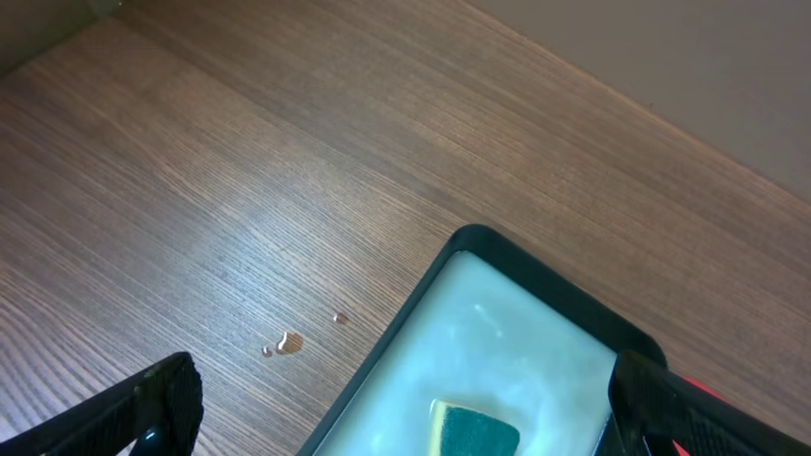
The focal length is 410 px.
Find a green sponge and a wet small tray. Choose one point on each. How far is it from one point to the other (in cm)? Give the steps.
Green sponge: at (469, 435), depth ≈ 26.9 cm
Wet small tray: at (502, 342), depth ≈ 32.5 cm
Offset across the image ≈ 5.7 cm
Depth offset = 32.5 - 26.9 = 5.6 cm
Straight-line distance = √(offset across the image² + depth offset²) = √(5.7² + 5.6²) = 8.0 cm
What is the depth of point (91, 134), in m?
0.351
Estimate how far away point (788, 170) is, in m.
0.429
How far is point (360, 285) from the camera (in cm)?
33.1
